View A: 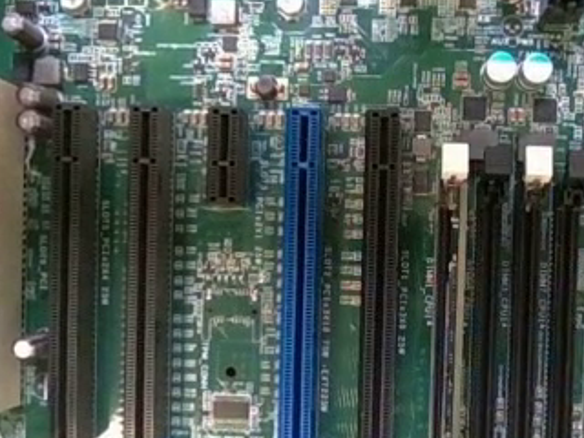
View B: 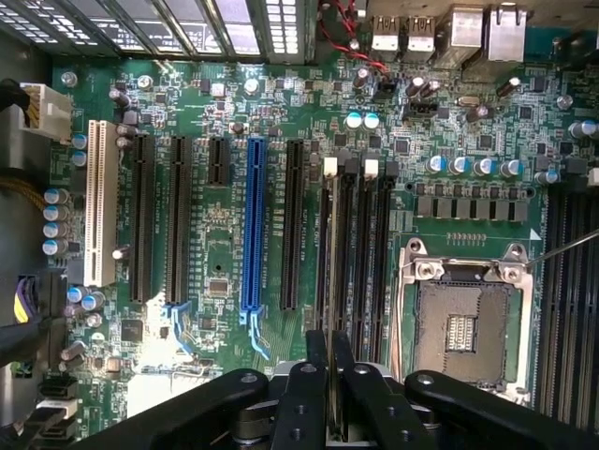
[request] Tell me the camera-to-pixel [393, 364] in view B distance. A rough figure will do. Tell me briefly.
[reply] It's about 8 inches away.
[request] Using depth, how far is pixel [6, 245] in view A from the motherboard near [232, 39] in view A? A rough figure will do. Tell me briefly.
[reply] The distance is about 3 inches.
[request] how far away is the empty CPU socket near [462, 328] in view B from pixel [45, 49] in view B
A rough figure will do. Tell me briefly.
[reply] Estimated: 11 inches.
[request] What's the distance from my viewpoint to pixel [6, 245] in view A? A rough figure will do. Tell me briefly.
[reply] 8 inches, roughly.
